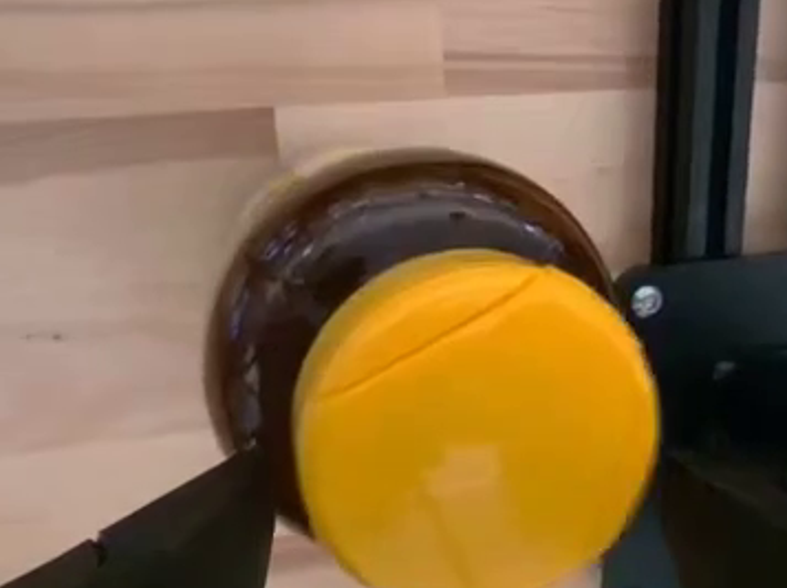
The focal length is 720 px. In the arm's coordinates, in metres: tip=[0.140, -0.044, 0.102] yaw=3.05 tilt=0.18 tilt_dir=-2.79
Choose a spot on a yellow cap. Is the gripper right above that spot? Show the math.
Yellow cap: at (470, 423)
Spot straight below the gripper: (478, 472)
Gap right in the image ≈ -0.006 m
Gap up in the image ≈ 0.015 m
Image right, in the arm's axes = (cos(yaw), sin(yaw)) = (cos(3.05), sin(3.05)) = (-0.996, 0.091)
Image up, in the arm's axes = (-sin(yaw), cos(yaw)) = (-0.091, -0.996)
Move = gap right × image right + gap up × image up = -0.006 × (-0.996, 0.091) + 0.015 × (-0.091, -0.996) = (0.005, -0.015) m
Target = tip + move = (0.140, -0.044) + (0.005, -0.015) = (0.145, -0.059) m
Distance to move = √(0.005² + (-0.015)²) = 0.016 m
Lined up (within 0.02 m)? 0.016 < 0.02, so yes
